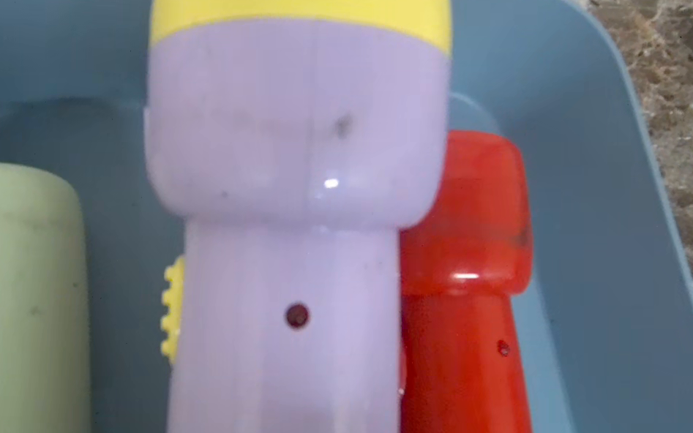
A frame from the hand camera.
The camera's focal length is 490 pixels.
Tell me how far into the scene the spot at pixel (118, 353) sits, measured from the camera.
11.8 centimeters.
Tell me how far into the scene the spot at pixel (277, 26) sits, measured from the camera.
6.4 centimeters.
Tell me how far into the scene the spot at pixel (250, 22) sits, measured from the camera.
6.4 centimeters.
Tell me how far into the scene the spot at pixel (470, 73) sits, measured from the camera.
16.3 centimeters.
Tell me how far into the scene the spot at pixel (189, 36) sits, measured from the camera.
6.6 centimeters.
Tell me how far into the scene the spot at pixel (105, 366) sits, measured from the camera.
11.6 centimeters.
